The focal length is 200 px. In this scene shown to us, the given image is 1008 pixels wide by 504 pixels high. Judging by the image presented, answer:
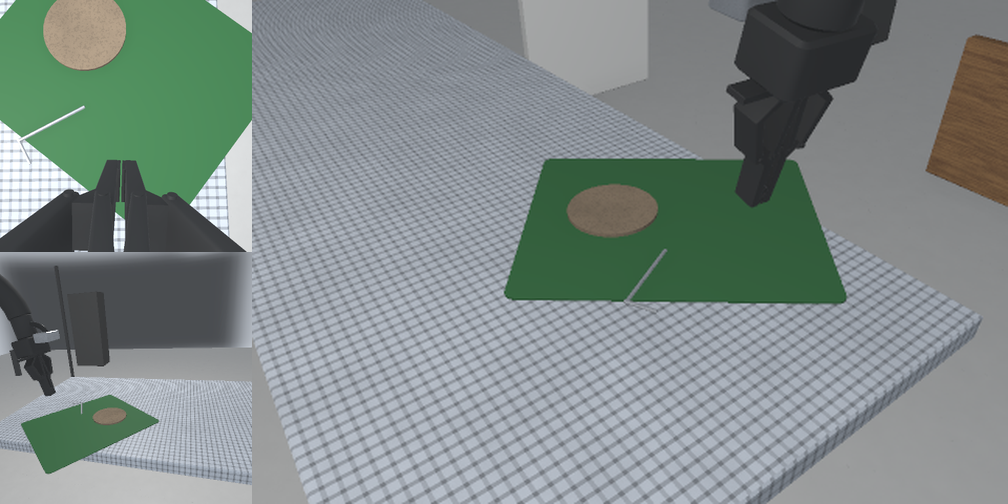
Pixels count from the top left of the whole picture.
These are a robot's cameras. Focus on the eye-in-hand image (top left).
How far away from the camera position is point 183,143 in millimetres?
227

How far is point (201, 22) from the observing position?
23.7 centimetres

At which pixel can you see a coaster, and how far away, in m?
[85, 33], 0.231 m

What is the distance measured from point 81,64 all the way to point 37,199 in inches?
6.35

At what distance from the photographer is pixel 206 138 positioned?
0.227 metres

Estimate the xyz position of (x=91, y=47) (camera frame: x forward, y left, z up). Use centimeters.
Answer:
(23.0, 4.0, 9.1)

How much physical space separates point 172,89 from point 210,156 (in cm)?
8.7

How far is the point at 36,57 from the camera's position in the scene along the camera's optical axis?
0.763 ft

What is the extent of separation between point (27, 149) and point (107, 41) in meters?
0.156

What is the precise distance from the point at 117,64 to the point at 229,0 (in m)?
1.024

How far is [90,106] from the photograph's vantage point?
0.229 meters

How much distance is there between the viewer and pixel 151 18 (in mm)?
237

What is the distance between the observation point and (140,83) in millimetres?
231

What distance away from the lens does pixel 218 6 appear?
952 millimetres

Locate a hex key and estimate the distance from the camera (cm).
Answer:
(43, 128), 22.3 cm

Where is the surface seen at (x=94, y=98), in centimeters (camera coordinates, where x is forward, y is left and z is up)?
(23.0, 3.7, 3.2)
